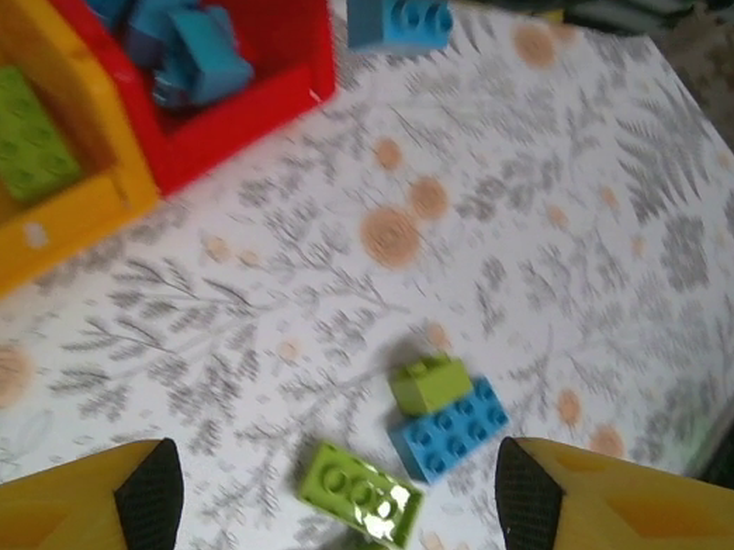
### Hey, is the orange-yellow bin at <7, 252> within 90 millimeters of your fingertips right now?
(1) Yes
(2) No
2

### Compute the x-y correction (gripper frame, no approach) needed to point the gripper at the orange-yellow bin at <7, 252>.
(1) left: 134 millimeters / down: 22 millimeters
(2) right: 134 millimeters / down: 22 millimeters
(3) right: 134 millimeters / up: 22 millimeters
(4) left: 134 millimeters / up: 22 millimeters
1

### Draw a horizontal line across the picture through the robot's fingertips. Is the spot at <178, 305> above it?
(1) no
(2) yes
2

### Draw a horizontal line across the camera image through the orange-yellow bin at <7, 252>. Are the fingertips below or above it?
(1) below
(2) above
1

